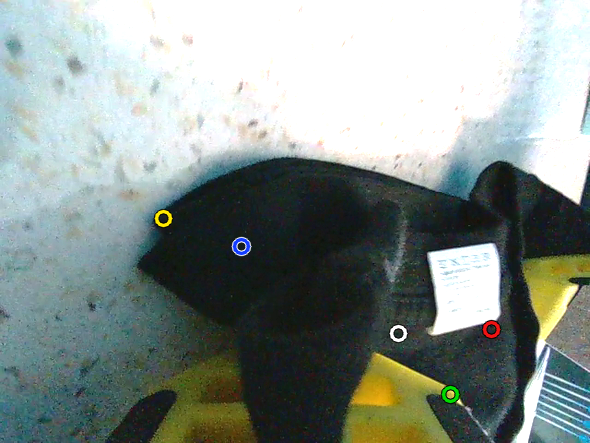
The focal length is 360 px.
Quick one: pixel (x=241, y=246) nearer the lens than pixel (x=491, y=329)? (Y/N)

Y

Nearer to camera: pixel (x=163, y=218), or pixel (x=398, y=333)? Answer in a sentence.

Between pixel (x=163, y=218) and pixel (x=398, y=333), the one closer to the camera is pixel (x=163, y=218).

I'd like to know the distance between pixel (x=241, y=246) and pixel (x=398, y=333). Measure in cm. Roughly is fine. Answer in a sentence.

As the crow flies, pixel (x=241, y=246) to pixel (x=398, y=333) is 6 centimeters.

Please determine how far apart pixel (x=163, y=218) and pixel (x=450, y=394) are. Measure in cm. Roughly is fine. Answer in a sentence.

Taking depth into account, pixel (x=163, y=218) and pixel (x=450, y=394) are 6 centimeters apart.

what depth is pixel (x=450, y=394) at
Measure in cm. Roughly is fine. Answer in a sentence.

The range from the camera to pixel (x=450, y=394) is 6 centimeters.

